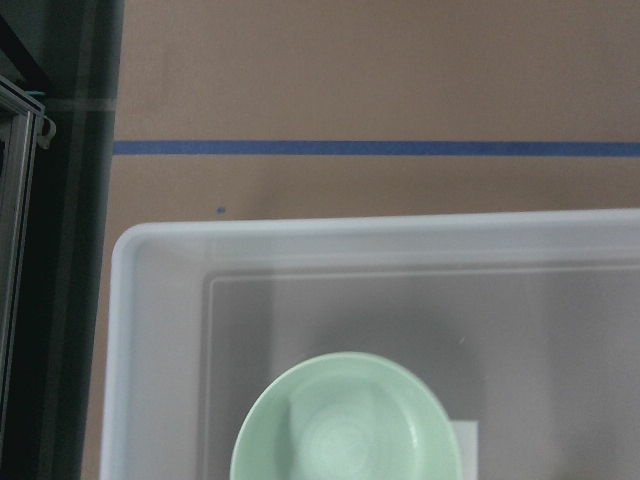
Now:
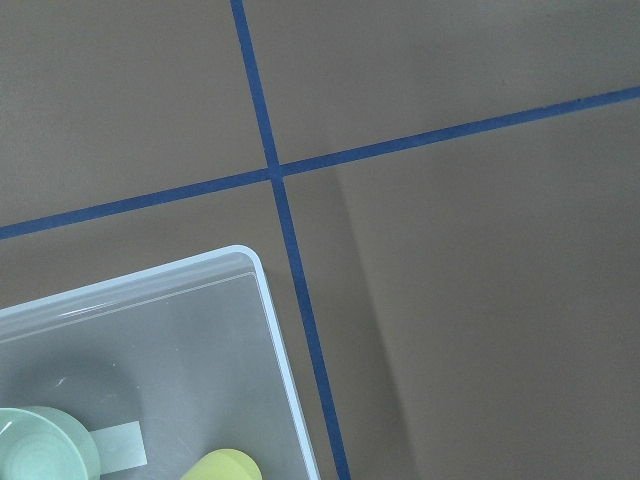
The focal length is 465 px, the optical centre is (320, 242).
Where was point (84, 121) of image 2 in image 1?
[473, 47]
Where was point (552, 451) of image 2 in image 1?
out of view
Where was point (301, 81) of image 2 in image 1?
out of view
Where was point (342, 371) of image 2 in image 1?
out of view
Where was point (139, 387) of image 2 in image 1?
[485, 378]
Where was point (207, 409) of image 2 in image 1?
[569, 429]
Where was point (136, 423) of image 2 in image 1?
[474, 424]
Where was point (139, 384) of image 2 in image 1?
[486, 374]
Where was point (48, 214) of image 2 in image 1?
[411, 142]
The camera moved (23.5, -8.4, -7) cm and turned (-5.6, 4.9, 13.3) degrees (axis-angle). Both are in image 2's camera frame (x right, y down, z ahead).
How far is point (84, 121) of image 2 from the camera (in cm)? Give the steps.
Same point in image 1: (473, 47)
Lens distortion: small
With the camera's turn undone = (473, 47) rotated by (5.6, -4.9, -13.3) degrees = (382, -31)
Shift in x = 382 - 84 = 298 px
Pixels from centre = 382 - 320 = 62 px
Depth = (focal length × move right - pixels from centre × move ahead) / shift = (465 × 23.5 - 62 × (-7)) / 298 = (10927.5 - (-434)) / 298 = 11361.5 / 298 = 38.1 cm
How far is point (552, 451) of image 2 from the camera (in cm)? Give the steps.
Same point in image 1: out of view, so can't triangulate
Depth ≈ 37.7 cm
